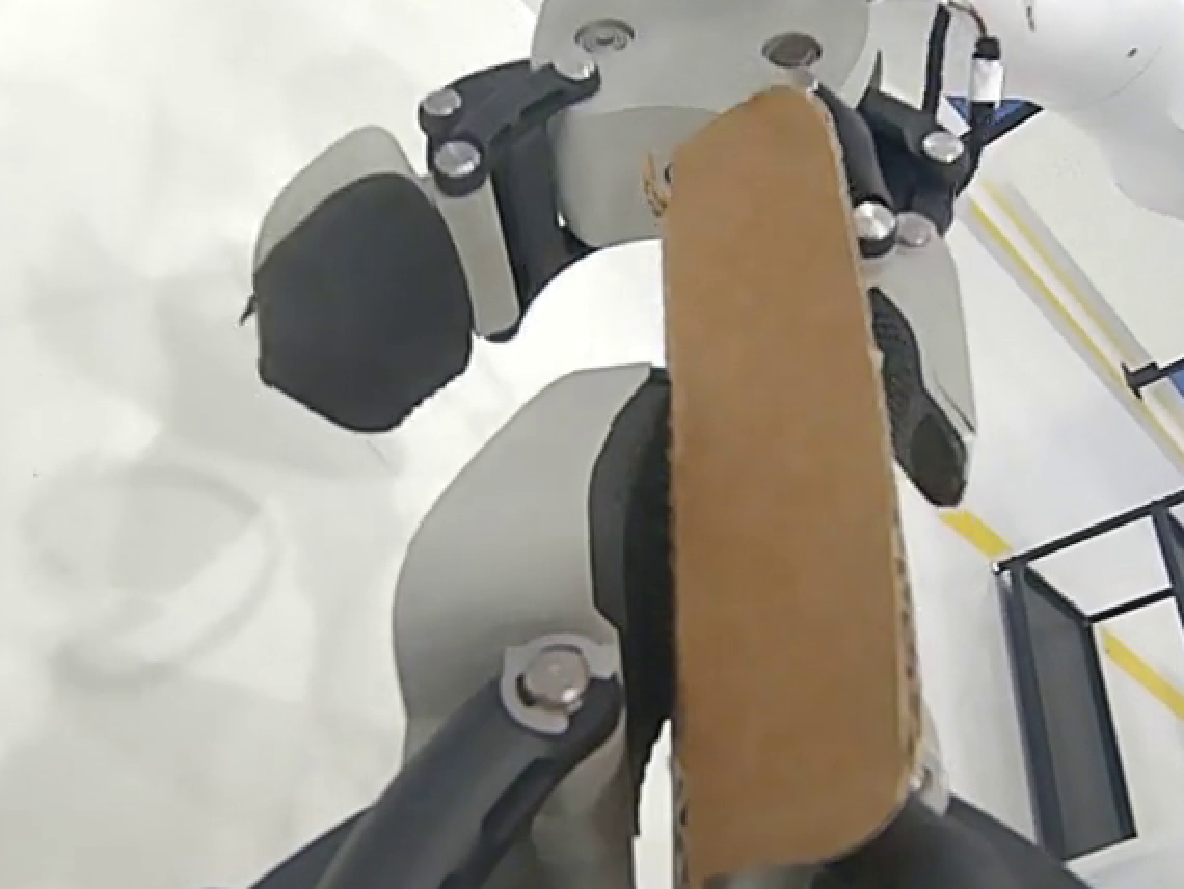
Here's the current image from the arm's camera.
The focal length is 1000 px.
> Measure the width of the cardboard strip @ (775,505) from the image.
~2.3 centimeters
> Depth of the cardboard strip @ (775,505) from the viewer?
~9.8 centimeters
